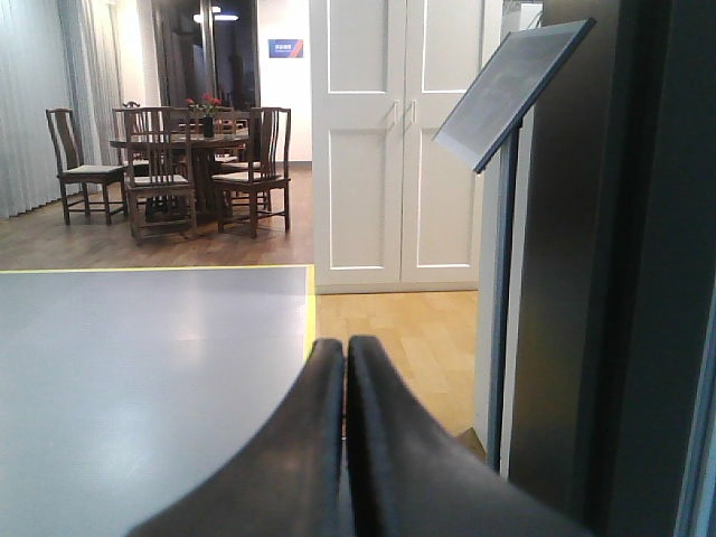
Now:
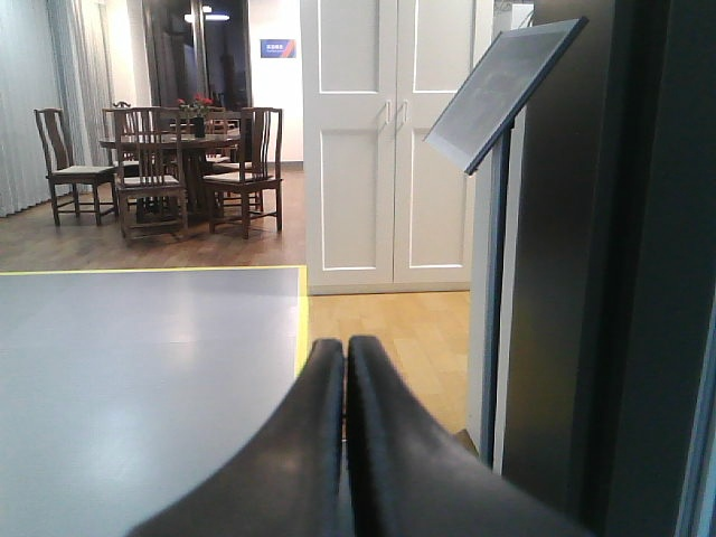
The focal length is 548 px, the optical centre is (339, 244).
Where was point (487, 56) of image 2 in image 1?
[495, 56]
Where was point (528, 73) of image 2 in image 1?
[536, 73]
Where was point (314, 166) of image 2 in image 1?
[323, 165]
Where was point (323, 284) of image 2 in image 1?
[331, 283]
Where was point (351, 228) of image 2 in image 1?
[359, 228]
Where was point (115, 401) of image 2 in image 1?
[125, 398]
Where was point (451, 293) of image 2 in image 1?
[458, 293]
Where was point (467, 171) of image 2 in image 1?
[475, 170]
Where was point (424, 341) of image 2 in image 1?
[431, 341]
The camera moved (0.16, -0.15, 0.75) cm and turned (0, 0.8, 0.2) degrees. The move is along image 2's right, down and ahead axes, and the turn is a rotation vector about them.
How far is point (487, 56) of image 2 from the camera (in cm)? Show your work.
Same point in image 1: (495, 56)
Lens distortion: small
With the camera's turn undone = (495, 56) rotated by (0, -0.8, -0.2) degrees = (486, 56)
Shift in x = 486 - 487 = -1 px, too small to triangulate
Depth by eye ≈ 87.9 cm
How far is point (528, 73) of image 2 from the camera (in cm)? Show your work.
Same point in image 1: (536, 73)
Lens distortion: small
With the camera's turn undone = (536, 73) rotated by (0, -0.8, -0.2) degrees = (527, 73)
Shift in x = 527 - 528 = -1 px, too small to triangulate
Depth by eye ≈ 64.4 cm
